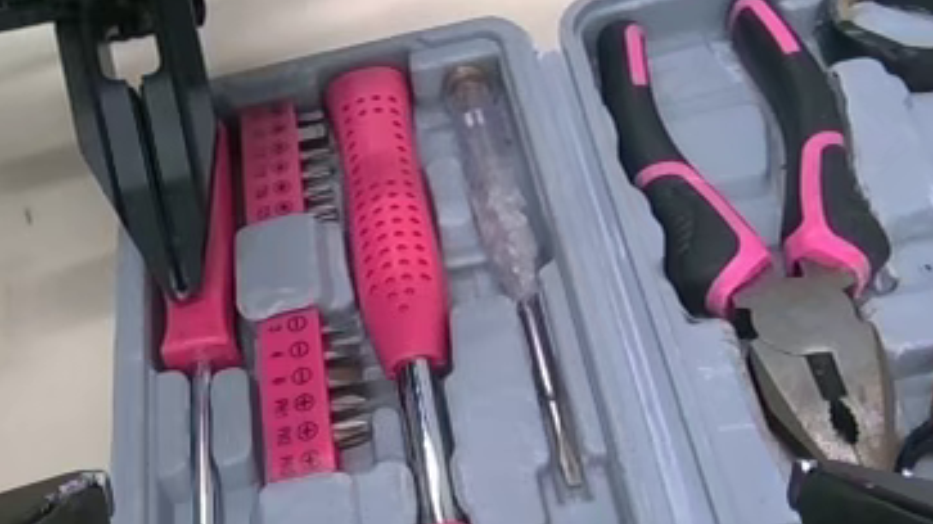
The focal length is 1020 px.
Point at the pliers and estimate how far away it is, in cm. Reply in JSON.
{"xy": [816, 350], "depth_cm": 21.4}
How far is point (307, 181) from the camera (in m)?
0.273
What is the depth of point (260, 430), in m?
0.237
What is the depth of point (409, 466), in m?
0.223
